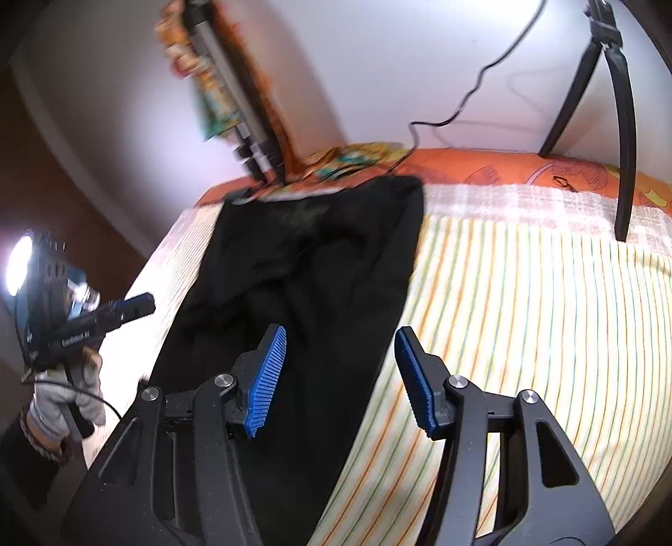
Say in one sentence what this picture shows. A gripper with blue-padded fingers is held over a black cloth lying on a striped fabric surface, while a gloved hand holds another device at the left.
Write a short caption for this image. Gripper above black cloth on striped fabric
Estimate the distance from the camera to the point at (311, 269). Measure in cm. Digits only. 21.4
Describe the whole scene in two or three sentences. A piece of black fabric lies on a surface covered with pale striped cloth, with two dark gripper fingers with blue pads in the foreground. On the left, a gloved hand holds a dark device with a bright light near it. Behind the striped cloth are an orange patterned fabric, black stand legs, a cable and a plain pale wall.
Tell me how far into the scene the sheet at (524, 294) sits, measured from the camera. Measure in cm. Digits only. 13.5
